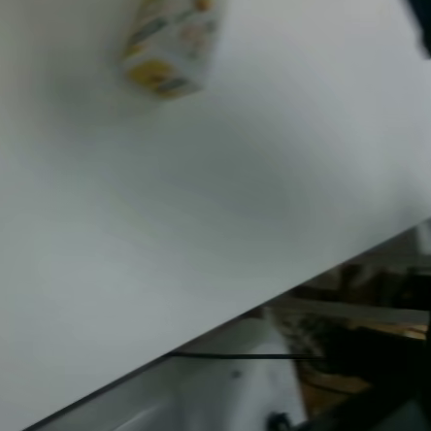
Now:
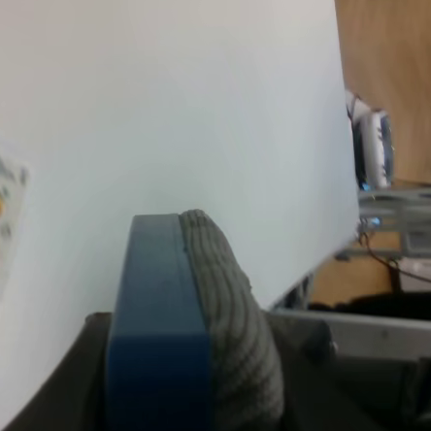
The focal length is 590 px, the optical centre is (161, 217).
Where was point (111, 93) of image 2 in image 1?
out of view
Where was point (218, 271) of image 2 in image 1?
moved
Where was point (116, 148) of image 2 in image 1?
[308, 1]
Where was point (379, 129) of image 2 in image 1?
out of view
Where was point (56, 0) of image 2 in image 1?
out of view
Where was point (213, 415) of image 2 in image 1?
moved
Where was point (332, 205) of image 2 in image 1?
out of view
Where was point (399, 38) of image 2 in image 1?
out of view
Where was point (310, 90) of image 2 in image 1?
out of view
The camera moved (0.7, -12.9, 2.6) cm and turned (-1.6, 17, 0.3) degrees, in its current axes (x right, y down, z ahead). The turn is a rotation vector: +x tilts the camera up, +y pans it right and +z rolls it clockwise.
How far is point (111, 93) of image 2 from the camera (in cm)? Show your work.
Same point in image 1: out of view, so can't triangulate
Depth by eye ~ 44.1 cm
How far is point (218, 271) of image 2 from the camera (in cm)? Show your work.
Same point in image 1: it moved, so can't triangulate
Depth by eye ~ 10.9 cm
